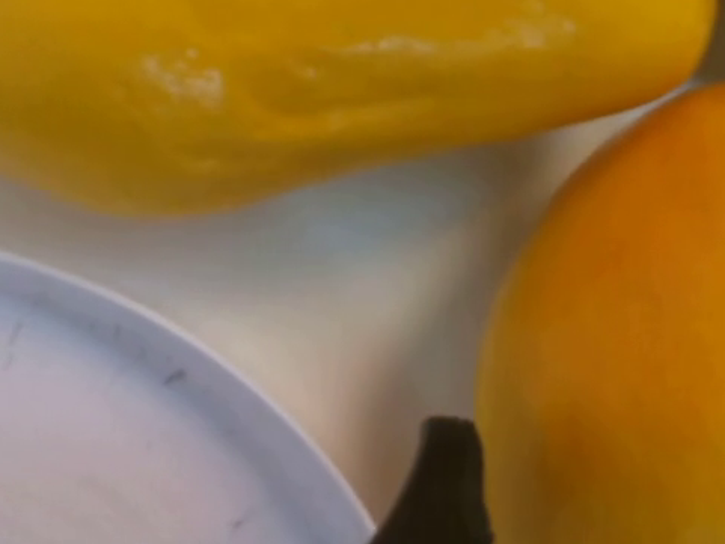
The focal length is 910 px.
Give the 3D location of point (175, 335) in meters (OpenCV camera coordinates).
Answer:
(-0.034, 0.012, 0.167)

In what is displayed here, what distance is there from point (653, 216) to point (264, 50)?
55 millimetres

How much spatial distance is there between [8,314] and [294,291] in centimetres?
5.1

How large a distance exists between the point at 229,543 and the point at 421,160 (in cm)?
8.0

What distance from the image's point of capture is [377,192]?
0.548 feet

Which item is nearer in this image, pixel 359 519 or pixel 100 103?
pixel 100 103

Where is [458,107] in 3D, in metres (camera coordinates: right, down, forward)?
(0.013, -0.023, 0.128)

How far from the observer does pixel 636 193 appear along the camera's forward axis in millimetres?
124

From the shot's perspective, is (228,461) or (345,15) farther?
(228,461)

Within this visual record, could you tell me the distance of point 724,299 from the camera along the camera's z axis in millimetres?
114

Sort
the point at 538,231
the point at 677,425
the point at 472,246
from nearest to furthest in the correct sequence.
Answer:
1. the point at 677,425
2. the point at 538,231
3. the point at 472,246

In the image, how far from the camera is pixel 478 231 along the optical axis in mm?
168

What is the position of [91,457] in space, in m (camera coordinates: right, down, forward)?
(-0.050, 0.034, 0.171)

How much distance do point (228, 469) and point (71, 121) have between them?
7.5 centimetres

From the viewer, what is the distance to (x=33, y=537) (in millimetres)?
173

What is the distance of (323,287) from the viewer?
17.0 cm

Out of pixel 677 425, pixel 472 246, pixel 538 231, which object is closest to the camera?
pixel 677 425

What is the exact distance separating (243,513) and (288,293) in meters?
0.042

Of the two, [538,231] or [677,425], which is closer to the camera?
[677,425]

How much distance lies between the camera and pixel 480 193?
0.166 metres

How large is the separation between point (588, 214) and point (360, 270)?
2.08 inches

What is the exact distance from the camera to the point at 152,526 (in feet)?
0.566

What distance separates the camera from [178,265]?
0.170 metres
